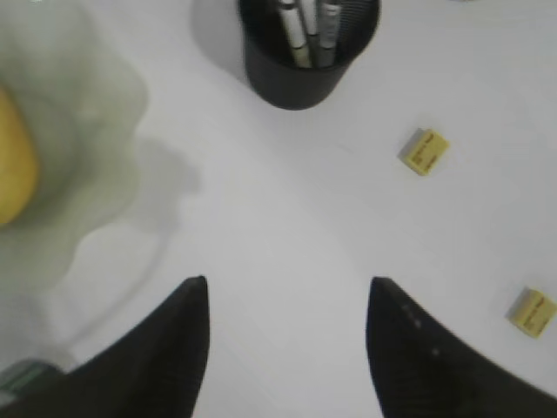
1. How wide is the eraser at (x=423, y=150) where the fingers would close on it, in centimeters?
2.8 cm
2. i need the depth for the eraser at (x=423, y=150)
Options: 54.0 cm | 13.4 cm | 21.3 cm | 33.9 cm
33.9 cm
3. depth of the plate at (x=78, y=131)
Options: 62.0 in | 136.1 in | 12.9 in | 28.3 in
12.9 in
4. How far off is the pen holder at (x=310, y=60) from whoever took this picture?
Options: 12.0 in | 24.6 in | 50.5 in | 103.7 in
12.0 in
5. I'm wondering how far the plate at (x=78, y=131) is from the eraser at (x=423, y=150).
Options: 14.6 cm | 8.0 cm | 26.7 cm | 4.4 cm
26.7 cm
